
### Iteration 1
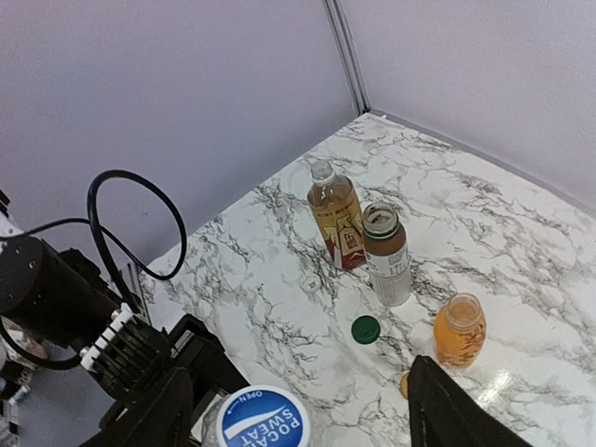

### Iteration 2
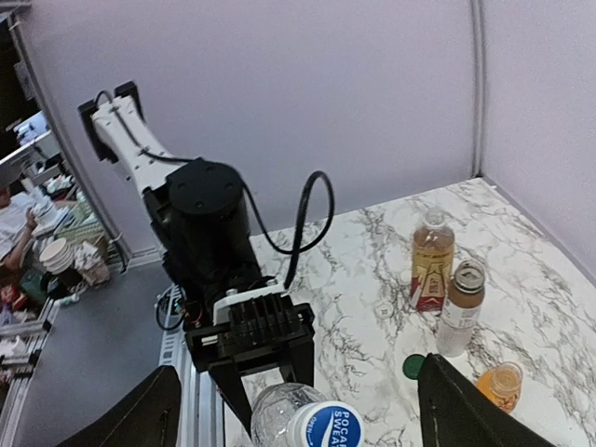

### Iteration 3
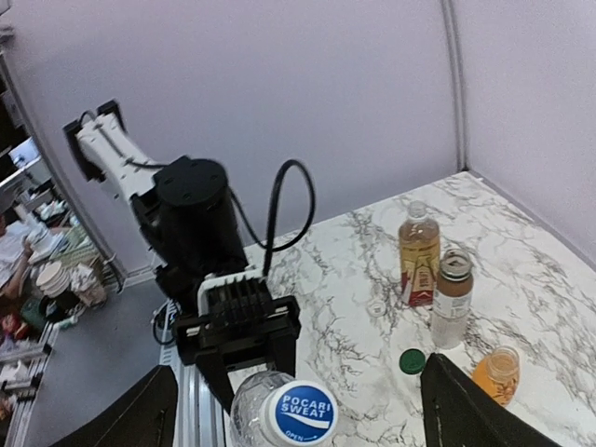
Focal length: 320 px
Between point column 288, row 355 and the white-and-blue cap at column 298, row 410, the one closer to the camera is the white-and-blue cap at column 298, row 410.
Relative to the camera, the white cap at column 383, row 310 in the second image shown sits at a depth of 20.7 inches.
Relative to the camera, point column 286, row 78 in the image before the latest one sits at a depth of 25.2 inches.
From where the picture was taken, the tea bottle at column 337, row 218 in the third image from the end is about 16.6 inches away.
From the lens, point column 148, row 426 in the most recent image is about 3.0 inches away.
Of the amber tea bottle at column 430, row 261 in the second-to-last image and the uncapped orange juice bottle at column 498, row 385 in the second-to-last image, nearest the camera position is the uncapped orange juice bottle.
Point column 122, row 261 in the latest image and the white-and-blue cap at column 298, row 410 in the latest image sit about 32.6 inches from each other.
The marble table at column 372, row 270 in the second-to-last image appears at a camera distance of 23.9 inches.
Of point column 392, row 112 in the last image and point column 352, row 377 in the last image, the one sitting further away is point column 392, row 112 in the last image.
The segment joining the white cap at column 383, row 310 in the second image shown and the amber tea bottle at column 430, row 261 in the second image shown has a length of 5.4 inches.
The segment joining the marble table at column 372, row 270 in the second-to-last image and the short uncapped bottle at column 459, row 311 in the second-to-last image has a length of 10.1 inches.
